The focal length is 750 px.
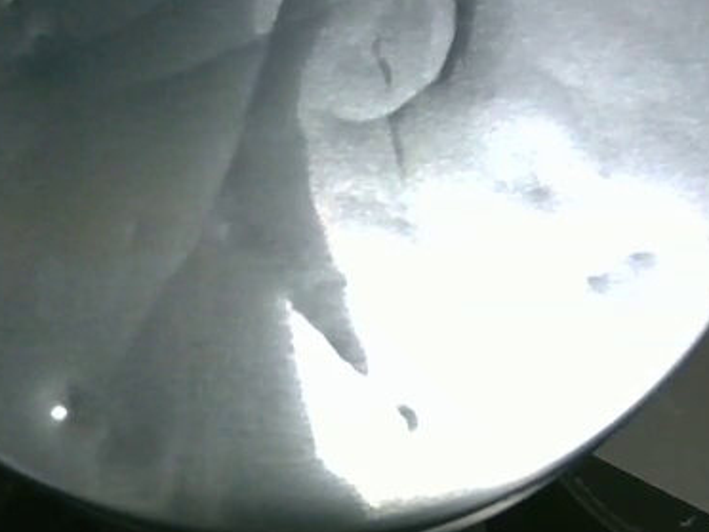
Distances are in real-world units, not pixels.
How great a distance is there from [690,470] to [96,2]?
5.48 inches

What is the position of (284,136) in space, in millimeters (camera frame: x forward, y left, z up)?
(63, 6, 11)

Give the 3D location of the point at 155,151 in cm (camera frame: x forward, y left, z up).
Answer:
(6.2, 1.7, 1.0)

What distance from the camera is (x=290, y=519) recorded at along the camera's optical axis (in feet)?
0.179

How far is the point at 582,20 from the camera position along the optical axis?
0.068m

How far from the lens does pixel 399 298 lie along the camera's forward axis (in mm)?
60

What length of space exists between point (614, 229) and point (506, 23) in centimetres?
2.0

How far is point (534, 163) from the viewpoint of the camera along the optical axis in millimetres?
63

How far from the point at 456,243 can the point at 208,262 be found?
0.066 feet

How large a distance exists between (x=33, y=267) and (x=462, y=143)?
37 millimetres

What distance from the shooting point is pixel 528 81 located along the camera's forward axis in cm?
6.6

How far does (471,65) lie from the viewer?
6.6 cm

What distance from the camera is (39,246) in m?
0.059

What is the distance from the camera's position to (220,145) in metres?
0.062

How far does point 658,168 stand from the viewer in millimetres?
64

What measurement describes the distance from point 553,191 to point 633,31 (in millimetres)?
17

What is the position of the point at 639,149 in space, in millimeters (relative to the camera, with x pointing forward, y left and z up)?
(64, -23, 10)
